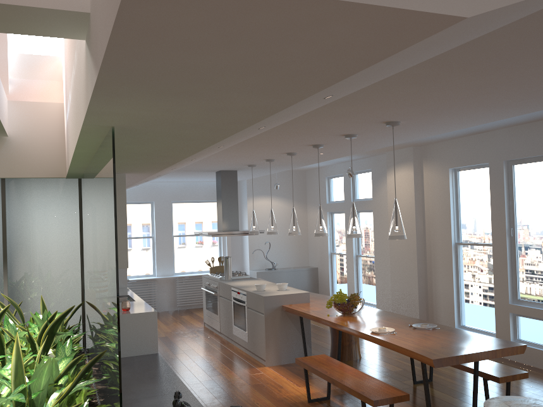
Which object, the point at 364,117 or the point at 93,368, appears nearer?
the point at 364,117

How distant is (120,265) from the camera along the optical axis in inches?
229

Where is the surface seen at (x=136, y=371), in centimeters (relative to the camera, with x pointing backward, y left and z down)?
(-522, 125, 156)

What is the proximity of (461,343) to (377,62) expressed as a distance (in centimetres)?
318

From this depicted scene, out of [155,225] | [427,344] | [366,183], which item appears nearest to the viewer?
[427,344]

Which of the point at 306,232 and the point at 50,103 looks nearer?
the point at 50,103

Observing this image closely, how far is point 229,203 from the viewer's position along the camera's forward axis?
8.82 m

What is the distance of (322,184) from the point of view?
1093cm

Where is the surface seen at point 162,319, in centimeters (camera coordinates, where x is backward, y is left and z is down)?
(-1011, 195, 208)

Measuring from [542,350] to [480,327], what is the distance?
1.05 metres

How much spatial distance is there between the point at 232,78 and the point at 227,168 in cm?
645

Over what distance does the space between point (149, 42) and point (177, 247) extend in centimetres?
985

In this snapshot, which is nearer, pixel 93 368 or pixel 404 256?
pixel 93 368

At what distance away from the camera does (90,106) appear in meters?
2.49

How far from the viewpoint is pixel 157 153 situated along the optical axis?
4.28 metres

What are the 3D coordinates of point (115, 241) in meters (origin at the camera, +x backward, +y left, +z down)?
(-2.99, 0.83, 0.20)

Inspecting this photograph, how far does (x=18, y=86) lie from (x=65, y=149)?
88 centimetres

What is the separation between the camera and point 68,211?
6289 millimetres

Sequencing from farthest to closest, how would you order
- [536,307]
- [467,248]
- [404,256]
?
[404,256], [467,248], [536,307]

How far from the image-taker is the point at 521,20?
7.47 ft

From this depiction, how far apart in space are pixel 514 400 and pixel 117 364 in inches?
108

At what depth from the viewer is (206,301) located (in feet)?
29.9

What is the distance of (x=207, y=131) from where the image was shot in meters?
3.29
